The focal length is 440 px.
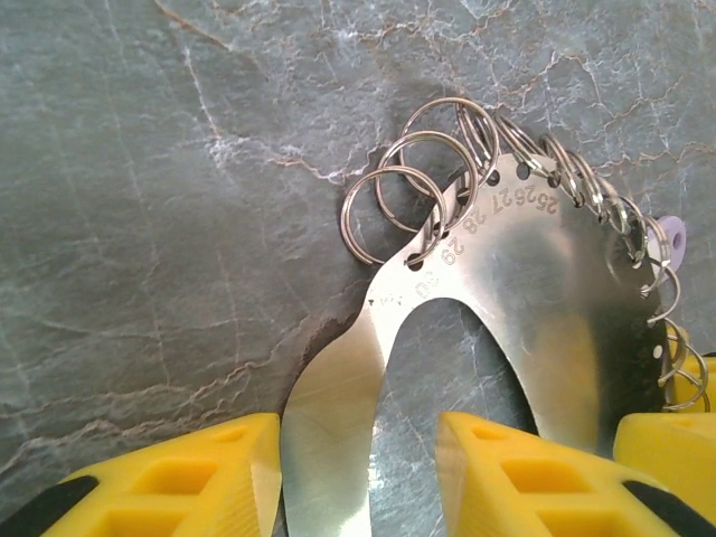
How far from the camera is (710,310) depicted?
0.178 m

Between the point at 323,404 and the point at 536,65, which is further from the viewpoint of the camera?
the point at 536,65

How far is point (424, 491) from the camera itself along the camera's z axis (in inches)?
4.44

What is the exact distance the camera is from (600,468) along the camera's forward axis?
0.067 metres

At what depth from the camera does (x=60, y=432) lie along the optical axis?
0.076m

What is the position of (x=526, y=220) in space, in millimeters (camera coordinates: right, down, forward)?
(47, -13, 118)

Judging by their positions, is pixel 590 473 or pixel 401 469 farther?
pixel 401 469

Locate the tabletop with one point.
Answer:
[134,224]

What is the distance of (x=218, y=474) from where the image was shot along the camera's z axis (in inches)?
2.61

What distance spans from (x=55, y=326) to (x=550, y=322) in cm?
11.7

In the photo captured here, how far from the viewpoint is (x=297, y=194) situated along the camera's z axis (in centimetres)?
9.4

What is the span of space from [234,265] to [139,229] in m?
0.019

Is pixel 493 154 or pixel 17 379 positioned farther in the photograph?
pixel 493 154

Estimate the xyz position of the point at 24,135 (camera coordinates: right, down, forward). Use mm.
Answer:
(-54, -22, 72)

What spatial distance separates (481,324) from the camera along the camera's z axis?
12.0 centimetres

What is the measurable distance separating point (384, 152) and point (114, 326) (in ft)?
0.223

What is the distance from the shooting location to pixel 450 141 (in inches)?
4.32

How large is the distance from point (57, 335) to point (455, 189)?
0.089 m
